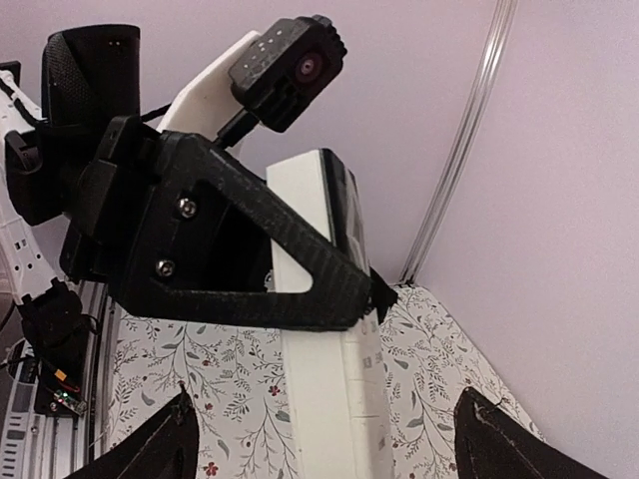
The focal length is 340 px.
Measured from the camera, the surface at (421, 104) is 0.64 m away.
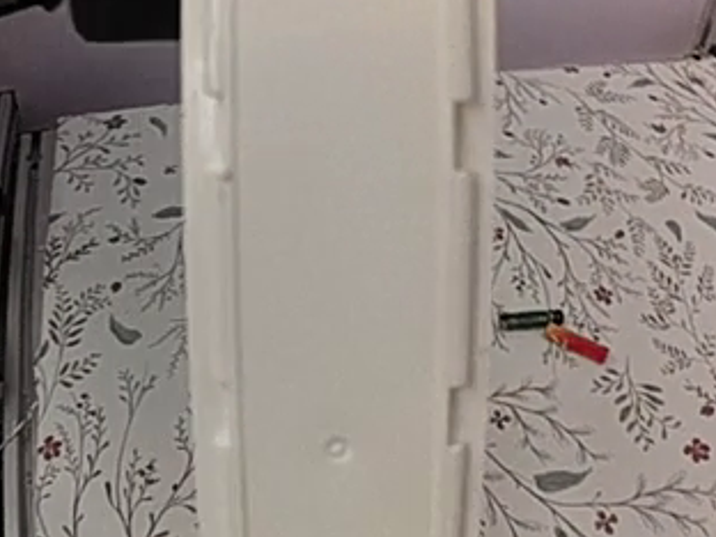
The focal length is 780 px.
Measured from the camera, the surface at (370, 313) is 0.07 m away.
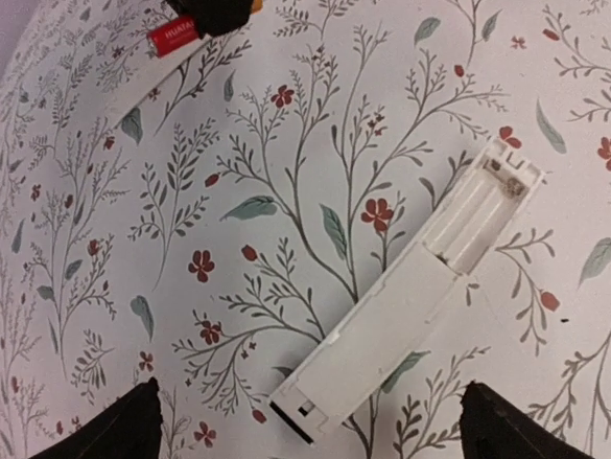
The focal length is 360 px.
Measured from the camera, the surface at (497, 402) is 0.08 m away.
